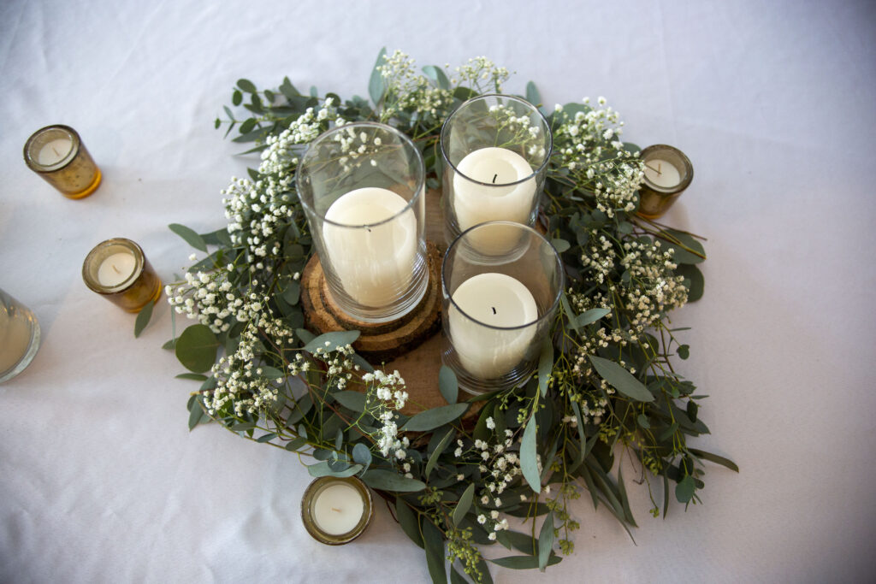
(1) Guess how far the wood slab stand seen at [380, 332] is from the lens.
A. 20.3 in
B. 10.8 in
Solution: A
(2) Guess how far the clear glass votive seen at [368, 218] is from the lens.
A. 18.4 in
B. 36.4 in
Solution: A
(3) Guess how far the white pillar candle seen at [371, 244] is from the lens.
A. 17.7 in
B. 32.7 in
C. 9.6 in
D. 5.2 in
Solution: A
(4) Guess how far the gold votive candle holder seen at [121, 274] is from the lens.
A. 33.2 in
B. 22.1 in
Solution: B
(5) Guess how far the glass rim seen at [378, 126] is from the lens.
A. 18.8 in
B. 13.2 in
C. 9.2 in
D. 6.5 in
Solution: A
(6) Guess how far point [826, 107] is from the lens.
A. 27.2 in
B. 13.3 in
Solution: A
